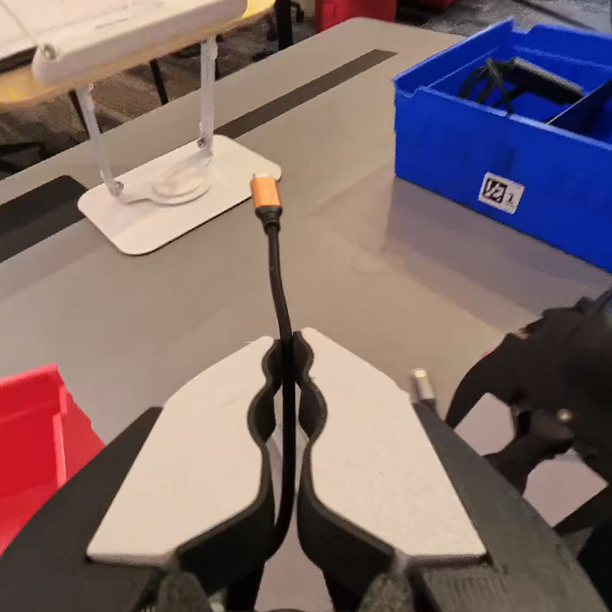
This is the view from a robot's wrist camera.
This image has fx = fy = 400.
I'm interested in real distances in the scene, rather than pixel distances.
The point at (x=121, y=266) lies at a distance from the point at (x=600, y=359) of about 17.0 inches.
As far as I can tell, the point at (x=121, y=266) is 17.2 inches from the camera.
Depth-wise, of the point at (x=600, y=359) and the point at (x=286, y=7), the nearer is the point at (x=600, y=359).
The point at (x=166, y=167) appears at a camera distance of 22.0 inches.
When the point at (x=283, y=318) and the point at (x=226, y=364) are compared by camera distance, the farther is the point at (x=283, y=318).
